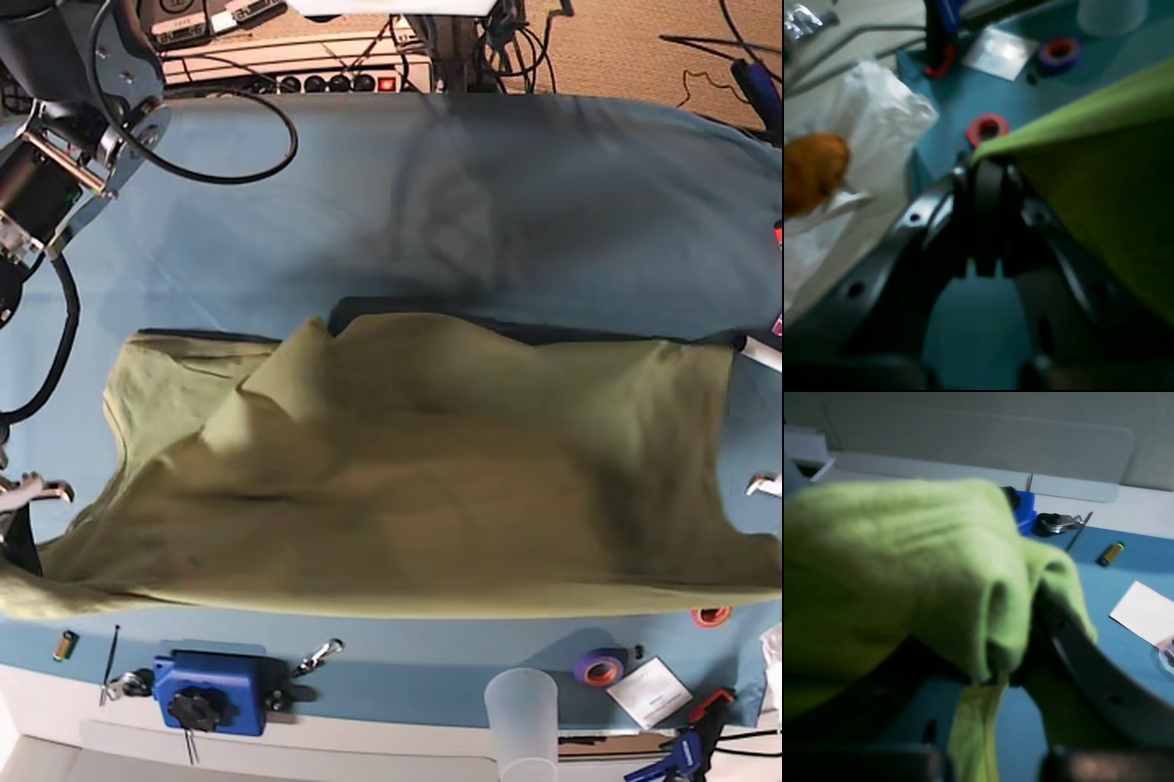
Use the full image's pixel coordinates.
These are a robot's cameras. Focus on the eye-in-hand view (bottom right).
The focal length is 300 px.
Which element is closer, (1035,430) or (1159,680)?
(1159,680)

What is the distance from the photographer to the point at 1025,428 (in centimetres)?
45.3

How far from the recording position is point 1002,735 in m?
0.281

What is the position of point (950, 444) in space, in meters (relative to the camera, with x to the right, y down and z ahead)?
(-0.047, -0.239, 0.504)

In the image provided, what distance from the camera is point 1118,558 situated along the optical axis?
383 mm

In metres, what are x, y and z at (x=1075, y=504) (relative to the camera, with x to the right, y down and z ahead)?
(0.152, -0.129, 0.456)

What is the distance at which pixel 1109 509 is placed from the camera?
0.442 metres

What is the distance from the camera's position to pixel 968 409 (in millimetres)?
453

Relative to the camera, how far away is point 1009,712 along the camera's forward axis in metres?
0.292

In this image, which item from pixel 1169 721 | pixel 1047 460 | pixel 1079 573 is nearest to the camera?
pixel 1169 721

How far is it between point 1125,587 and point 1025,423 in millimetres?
287

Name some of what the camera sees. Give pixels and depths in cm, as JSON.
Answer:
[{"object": "battery", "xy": [1111, 554], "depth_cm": 38.3}]

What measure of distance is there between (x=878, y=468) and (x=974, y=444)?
0.569ft

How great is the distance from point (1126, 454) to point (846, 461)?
47.3 centimetres

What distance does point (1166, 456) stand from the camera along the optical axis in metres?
0.430

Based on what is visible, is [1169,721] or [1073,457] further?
[1073,457]

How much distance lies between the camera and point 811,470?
533mm

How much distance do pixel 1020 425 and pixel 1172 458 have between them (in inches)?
9.31
